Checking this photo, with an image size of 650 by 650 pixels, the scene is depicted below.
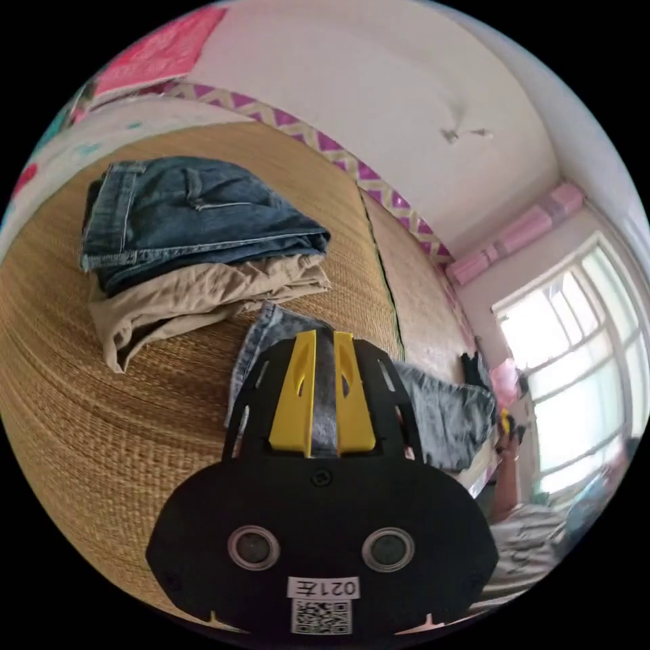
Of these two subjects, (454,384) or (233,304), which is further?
(454,384)

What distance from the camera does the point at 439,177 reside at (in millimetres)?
1438

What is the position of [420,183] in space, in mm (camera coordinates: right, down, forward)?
(983, -1580, 1542)

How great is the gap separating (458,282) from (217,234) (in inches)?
113.42

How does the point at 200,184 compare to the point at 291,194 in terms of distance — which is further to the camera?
the point at 291,194

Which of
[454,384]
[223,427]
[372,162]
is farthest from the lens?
[372,162]

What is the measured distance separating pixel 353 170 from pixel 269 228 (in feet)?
6.058

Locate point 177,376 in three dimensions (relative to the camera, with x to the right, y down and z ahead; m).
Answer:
(-0.201, 0.059, 0.204)

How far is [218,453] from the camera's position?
0.633ft

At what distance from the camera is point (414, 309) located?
0.839 meters

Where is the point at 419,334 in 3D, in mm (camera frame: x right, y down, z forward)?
(377, 13, 740)

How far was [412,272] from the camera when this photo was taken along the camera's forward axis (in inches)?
44.58

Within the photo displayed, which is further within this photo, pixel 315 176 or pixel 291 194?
pixel 315 176

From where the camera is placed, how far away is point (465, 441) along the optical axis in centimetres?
60.9

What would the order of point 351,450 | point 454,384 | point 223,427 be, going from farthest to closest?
1. point 454,384
2. point 223,427
3. point 351,450

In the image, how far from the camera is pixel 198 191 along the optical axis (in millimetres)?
234

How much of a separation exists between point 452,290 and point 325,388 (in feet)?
8.306

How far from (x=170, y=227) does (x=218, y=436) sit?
0.931 ft

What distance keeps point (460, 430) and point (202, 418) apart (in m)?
0.897

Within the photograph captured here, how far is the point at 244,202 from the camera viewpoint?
281mm

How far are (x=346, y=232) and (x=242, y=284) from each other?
2.006 feet

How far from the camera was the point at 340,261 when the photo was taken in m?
0.575

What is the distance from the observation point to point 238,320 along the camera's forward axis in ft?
0.965
